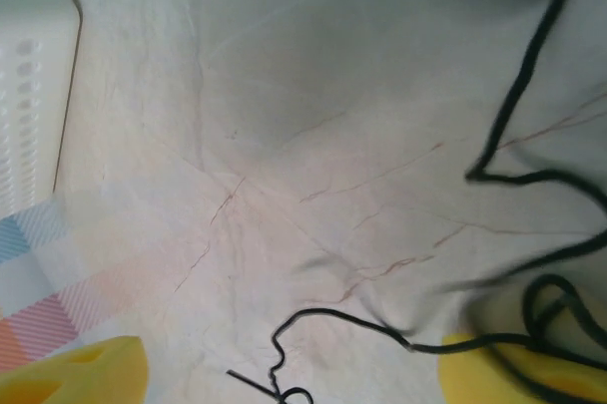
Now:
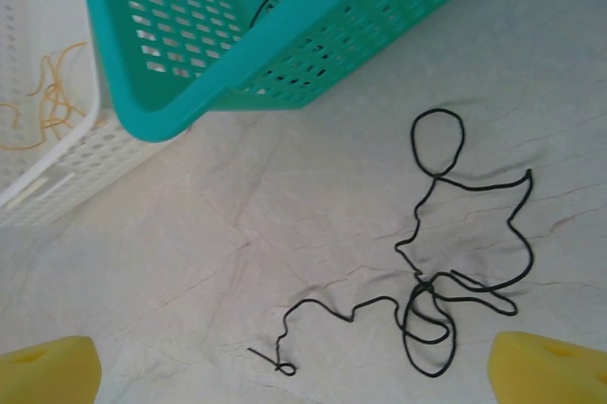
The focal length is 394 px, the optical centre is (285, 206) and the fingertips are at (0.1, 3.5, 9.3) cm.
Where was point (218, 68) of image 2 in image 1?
out of view
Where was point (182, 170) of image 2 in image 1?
[107, 89]
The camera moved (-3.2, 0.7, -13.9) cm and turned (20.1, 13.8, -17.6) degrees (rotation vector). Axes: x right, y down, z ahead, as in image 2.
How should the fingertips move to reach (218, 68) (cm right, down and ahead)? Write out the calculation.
Same point in image 1: out of view, so can't triangulate
Estimated depth ≈ 14.3 cm
Right of the camera = (x − centre x) × depth ÷ focal length = (218 − 285) × 14.3 ÷ 394 = -2.4 cm
Down from the camera = (y − centre y) × depth ÷ focal length = (68 − 206) × 14.3 ÷ 394 = -5.0 cm
From the fingertips = (right, down, depth) − fingertips = (-2.4, -5.0, 14.3) − (0.1, 3.5, 9.3) = (-2.5, -8.5, 5.0) cm
If I closed now, would that point be between the fingertips? no
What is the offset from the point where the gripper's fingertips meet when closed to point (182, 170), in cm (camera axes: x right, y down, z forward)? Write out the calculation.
Same point in image 1: (107, 89)
Lens distortion: small
Corrected for the turn = (107, 89) rotated by (-20.1, -13.8, 17.6) degrees = (23, 157)
Disparity in x = 23 − 182 = -159 px
Pixels from centre = 23 − 285 = -262 px
Depth = (focal length × move right − pixels from centre × move ahead) ÷ disparity = (394 × (-3.2) − (-262) × (-13.9)) ÷ (-159) = (-1260.8 − 3641.8) ÷ (-159) = -4902.6 ÷ (-159) = 30.8 cm
Right of the camera = (x − centre x) × depth ÷ focal length = (182 − 285) × 30.8 ÷ 394 = -8.1 cm
Down from the camera = (y − centre y) × depth ÷ focal length = (170 − 206) × 30.8 ÷ 394 = -2.8 cm
From the fingertips = (right, down, depth) − fingertips = (-8.1, -2.8, 30.8) − (0.1, 3.5, 9.3) = (-8.2, -6.3, 21.5) cm
If I closed now, would that point be between the fingertips? no
